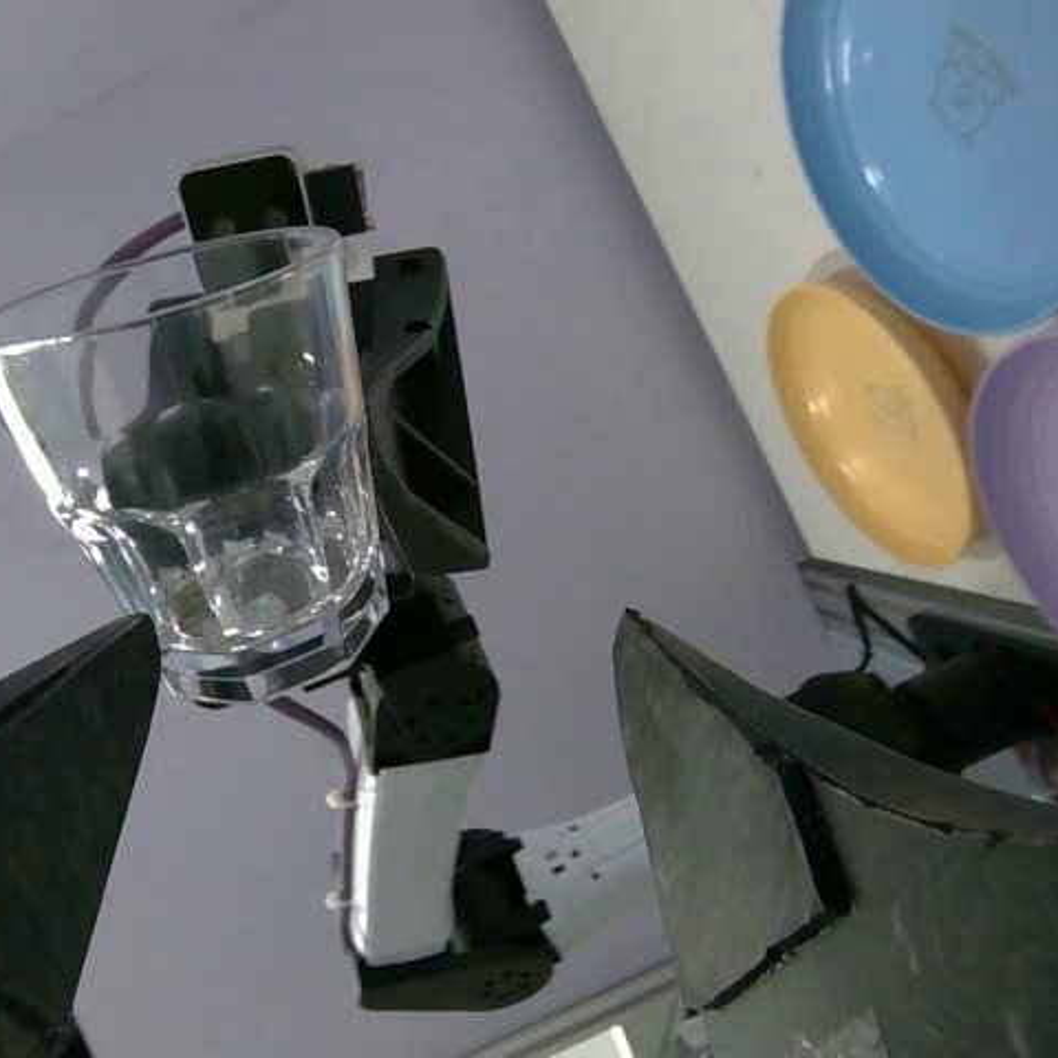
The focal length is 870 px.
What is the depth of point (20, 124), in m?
0.807
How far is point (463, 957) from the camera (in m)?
0.494
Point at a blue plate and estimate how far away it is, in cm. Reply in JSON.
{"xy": [942, 115], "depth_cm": 38.4}
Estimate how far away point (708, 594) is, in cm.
85.1
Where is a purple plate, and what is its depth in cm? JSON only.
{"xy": [1037, 417], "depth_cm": 40.9}
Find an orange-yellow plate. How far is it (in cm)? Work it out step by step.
Location: (873, 402)
Opposite edges: (806, 284), (959, 557)
Size in the image = sqrt((959 - 806)^2 + (557 - 284)^2) = 313 px
Actual size ≈ 18.9 cm
Depth = focal length * actual size / size in the image = 870 * 18.9 / 313 = 52.5 cm
